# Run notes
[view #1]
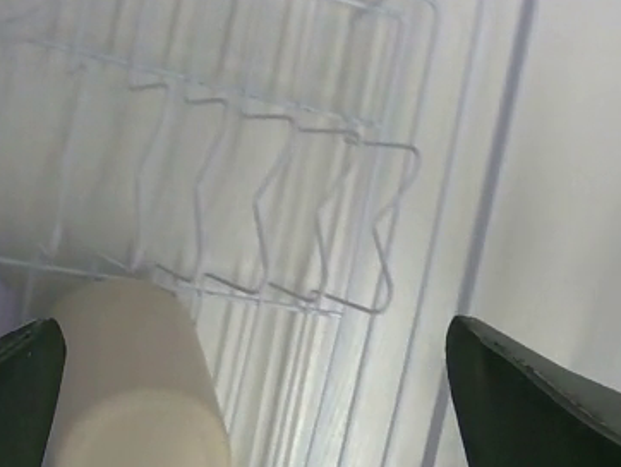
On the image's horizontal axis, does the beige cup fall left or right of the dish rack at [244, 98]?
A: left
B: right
A
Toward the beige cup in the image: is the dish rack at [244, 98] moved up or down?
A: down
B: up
A
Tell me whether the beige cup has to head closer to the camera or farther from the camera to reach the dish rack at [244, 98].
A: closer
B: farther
B
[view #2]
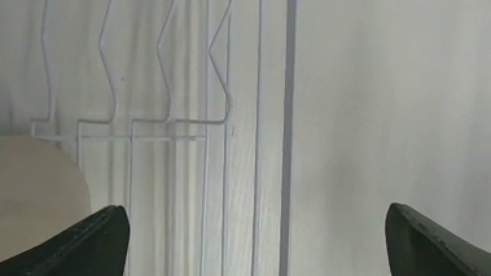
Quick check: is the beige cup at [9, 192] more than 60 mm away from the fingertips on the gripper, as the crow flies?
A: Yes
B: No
A
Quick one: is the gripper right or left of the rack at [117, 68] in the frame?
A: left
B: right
B
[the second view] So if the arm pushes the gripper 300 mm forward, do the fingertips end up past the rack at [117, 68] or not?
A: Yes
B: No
A
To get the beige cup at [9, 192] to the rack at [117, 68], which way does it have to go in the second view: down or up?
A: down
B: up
B
